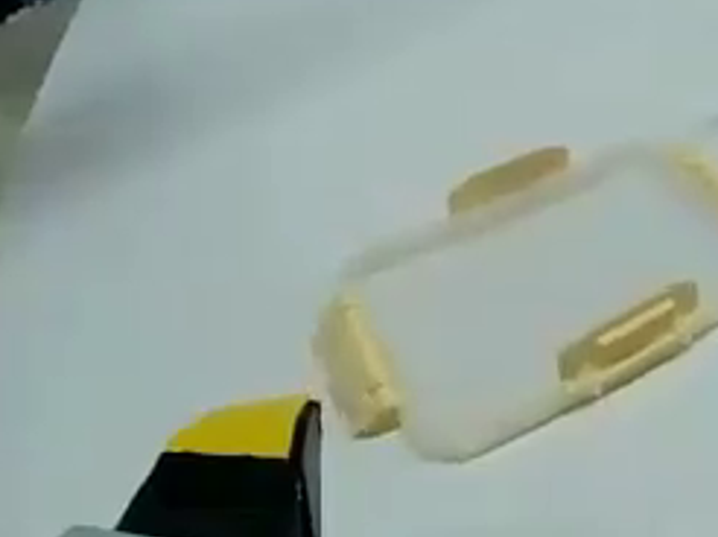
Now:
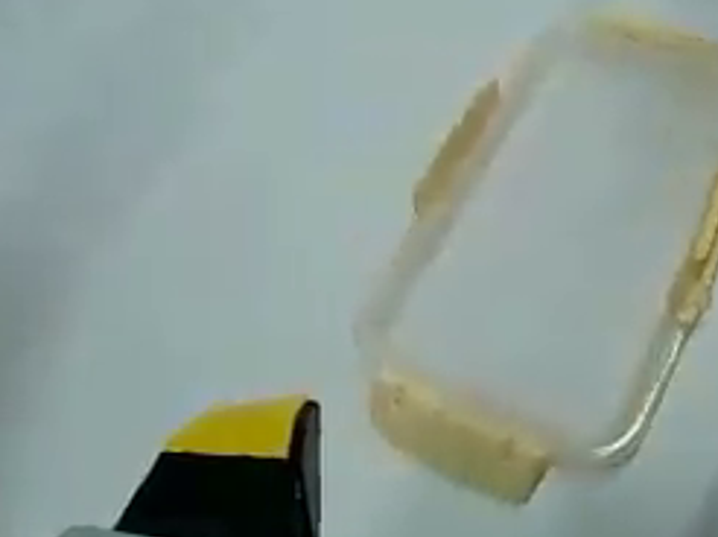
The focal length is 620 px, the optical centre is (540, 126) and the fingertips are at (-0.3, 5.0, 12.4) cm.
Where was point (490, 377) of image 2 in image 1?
[409, 342]
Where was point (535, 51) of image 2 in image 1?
[622, 149]
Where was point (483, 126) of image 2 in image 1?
[538, 177]
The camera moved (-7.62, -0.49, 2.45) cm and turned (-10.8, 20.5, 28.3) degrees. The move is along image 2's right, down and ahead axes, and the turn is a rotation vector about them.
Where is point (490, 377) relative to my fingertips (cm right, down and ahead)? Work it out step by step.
In image 1: (409, 342)
Lens distortion: noticeable, but triangulation still works here
Without the rotation = (409, 342) rotated by (10.8, -20.5, -28.3) degrees = (277, 331)
Shift in x = 277 - 490 = -213 px
Pixels from centre = 277 - 540 = -263 px
Depth = (focal length * move right - pixels from centre * move ahead) / shift = (620 * (-7.62) - (-263) * 2.45) / (-213) = (-4724.4 - (-644.35)) / (-213) = -4080.05 / (-213) = 19.2 cm
Right of the camera ~ -1.7 cm
Down from the camera ~ 8.3 cm
Offset = (right, down, depth) - fingertips = (-1.7, 8.3, 19.2) - (-0.3, 5.0, 12.4) = (-1.4, 3.3, 6.8) cm
Is that point where the fingertips would close? no
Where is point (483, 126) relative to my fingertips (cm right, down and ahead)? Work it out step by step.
In image 1: (538, 177)
Lens distortion: small
Without the rotation = (538, 177) rotated by (10.8, -20.5, -28.3) degrees = (312, 114)
Shift in x = 312 - 483 = -171 px
Pixels from centre = 312 - 540 = -228 px
Depth = (focal length * move right - pixels from centre * move ahead) / shift = (620 * (-7.62) - (-228) * 2.45) / (-171) = (-4724.4 - (-558.6)) / (-171) = -4165.8 / (-171) = 24.4 cm
Right of the camera = (x - centre x) * depth / focal length = (483 - 540) * 24.4 / 620 = -2.2 cm
Down from the camera = (y - centre y) * depth / focal length = (126 - 126) * 24.4 / 620 = 0.0 cm
Offset = (right, down, depth) - fingertips = (-2.2, 0.0, 24.4) - (-0.3, 5.0, 12.4) = (-1.9, -5.0, 12.0) cm
Is that point where the fingertips would close? no
